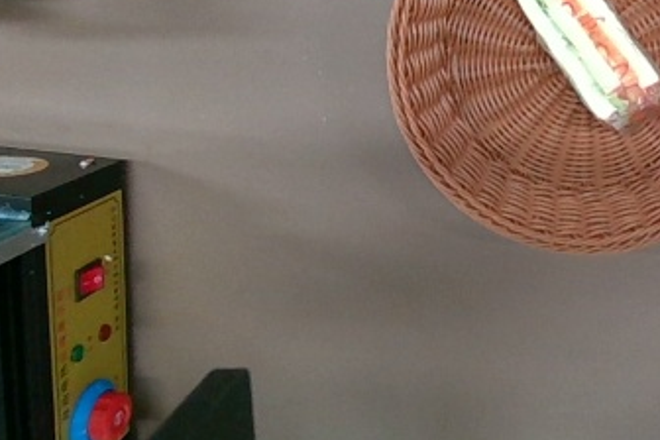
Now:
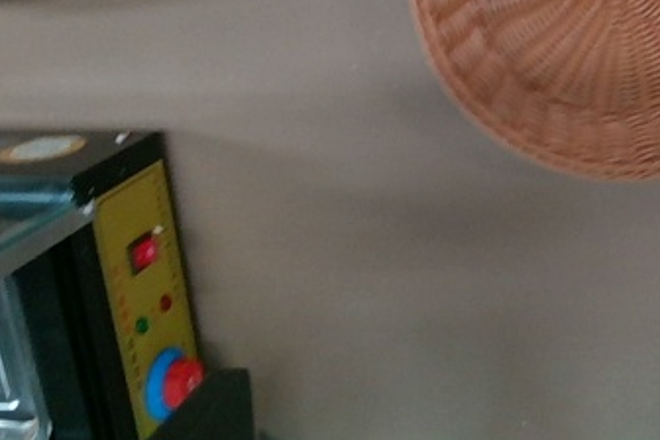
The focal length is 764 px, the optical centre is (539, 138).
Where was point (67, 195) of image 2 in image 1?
[24, 215]
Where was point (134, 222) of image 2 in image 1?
[86, 248]
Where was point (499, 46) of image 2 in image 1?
[466, 113]
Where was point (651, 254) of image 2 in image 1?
[592, 328]
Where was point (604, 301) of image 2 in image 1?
[542, 371]
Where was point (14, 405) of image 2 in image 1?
out of view
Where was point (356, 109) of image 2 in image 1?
[321, 159]
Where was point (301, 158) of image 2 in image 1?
[261, 201]
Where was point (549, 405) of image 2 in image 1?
out of view
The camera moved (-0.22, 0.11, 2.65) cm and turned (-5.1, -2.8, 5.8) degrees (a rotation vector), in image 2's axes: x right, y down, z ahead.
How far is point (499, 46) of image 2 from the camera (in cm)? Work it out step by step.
Same point in image 1: (466, 113)
Lens distortion: small
Without the rotation = (466, 113) rotated by (5.1, 2.8, -5.8) degrees = (498, 51)
Parallax in y = 51 − 46 = 5 px, too small to triangulate
Depth ≈ 58.4 cm
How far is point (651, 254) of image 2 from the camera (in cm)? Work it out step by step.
Same point in image 1: (592, 328)
Lens distortion: small
Without the rotation = (592, 328) rotated by (5.1, 2.8, -5.8) degrees = (644, 250)
Parallax in x = 644 − 651 = -7 px, too small to triangulate
Depth ≈ 64.0 cm
